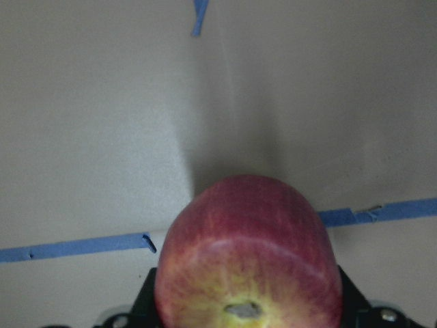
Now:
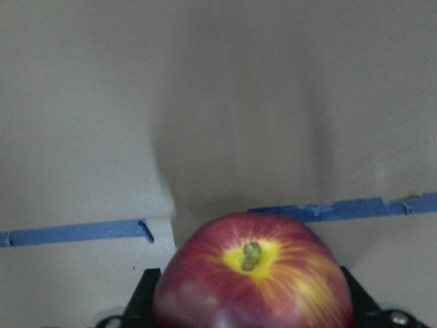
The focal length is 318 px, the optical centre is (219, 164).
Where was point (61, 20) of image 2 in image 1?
[75, 68]
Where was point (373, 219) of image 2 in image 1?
[344, 227]
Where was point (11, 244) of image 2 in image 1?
[31, 258]
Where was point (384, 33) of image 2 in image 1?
[340, 73]
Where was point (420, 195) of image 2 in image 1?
[383, 206]
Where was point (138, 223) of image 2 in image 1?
[143, 236]
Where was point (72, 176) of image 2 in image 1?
[84, 197]
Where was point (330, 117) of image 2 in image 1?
[301, 142]
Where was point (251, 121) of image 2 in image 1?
[235, 147]
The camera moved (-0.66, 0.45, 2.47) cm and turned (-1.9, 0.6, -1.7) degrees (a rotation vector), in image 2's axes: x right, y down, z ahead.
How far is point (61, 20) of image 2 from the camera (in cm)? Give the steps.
In image 1: (75, 68)
Lens distortion: small
With the camera's turn undone = (75, 68) rotated by (1.9, -0.6, 1.7) degrees = (72, 52)
Shift in y = 52 - 20 = 32 px
Pixels from centre = 52 - 164 = -112 px
Depth = (focal length * move down - pixels from centre * move ahead) / shift = (318 * 0.45 - (-112) * 2.47) / 32 = (143.1 - (-276.64)) / 32 = 419.74 / 32 = 13.1 cm
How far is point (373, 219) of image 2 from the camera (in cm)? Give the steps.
In image 1: (344, 227)
Lens distortion: small
With the camera's turn undone = (344, 227) rotated by (1.9, -0.6, 1.7) degrees = (338, 219)
Shift in x = 338 - 373 = -35 px
Pixels from centre = 338 - 219 = 119 px
Depth = (focal length * move right - pixels from centre * move ahead) / shift = (318 * (-0.66) - 119 * 2.47) / (-35) = (-209.88 - 293.93) / (-35) = -503.81 / (-35) = 14.4 cm
